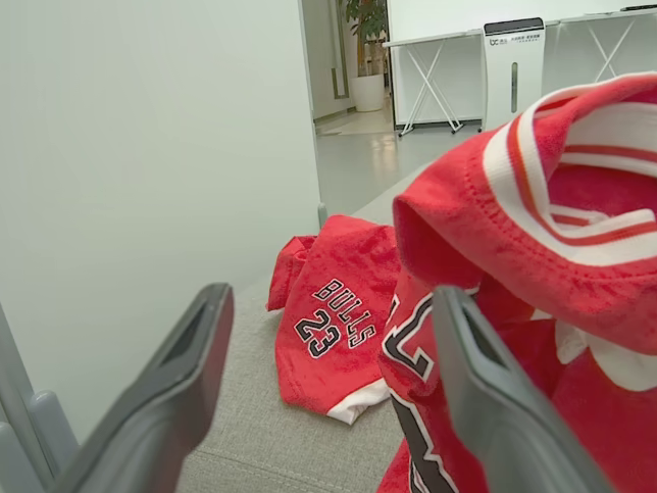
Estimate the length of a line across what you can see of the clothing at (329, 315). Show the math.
True size ≈ 16.8 cm
Edge pixels: (321, 414), (339, 216)
Apparent size = √((339 − 321)² + (414 − 216)²) = 199 px
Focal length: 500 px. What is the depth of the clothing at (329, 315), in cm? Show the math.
Depth = focal length × true size / apparent size = 500 × 16.8 / 199 = 42.2 cm
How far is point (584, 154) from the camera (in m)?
0.167
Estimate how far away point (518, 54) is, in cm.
308.2
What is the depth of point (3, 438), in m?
0.613
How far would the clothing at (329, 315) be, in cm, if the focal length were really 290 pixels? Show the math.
Depth = focal length × true size / apparent size = 290 × 16.8 / 199 = 24.5 cm
